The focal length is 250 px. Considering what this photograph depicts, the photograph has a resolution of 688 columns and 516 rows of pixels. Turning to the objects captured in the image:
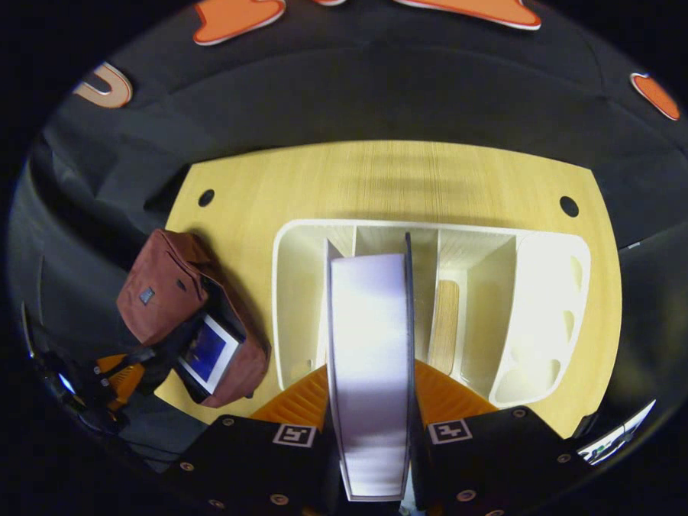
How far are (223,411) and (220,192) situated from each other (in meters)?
0.54

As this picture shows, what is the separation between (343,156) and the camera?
44.5 centimetres

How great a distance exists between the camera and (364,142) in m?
0.45

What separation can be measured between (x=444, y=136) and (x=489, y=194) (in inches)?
5.59

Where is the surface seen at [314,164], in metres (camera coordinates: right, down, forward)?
(-0.058, -0.205, 0.452)

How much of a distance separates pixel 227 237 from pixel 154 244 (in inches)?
5.94

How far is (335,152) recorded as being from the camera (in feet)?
1.48

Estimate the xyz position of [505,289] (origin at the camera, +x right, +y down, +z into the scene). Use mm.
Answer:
(173, 35, 227)

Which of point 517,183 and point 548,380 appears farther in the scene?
point 517,183

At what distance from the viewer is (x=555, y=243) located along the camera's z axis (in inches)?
7.65

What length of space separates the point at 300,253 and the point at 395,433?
8.66 inches

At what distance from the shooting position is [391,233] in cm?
22.6

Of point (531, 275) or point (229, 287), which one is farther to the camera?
point (229, 287)

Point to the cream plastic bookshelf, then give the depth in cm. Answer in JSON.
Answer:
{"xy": [546, 301], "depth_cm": 19.8}

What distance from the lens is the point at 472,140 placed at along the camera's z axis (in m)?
0.37

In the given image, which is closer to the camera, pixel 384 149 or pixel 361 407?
pixel 361 407

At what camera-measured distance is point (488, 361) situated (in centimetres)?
23.6

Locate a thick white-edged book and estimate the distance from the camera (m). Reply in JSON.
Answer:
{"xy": [370, 362], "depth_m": 0.105}

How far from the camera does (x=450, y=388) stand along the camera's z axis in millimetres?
93
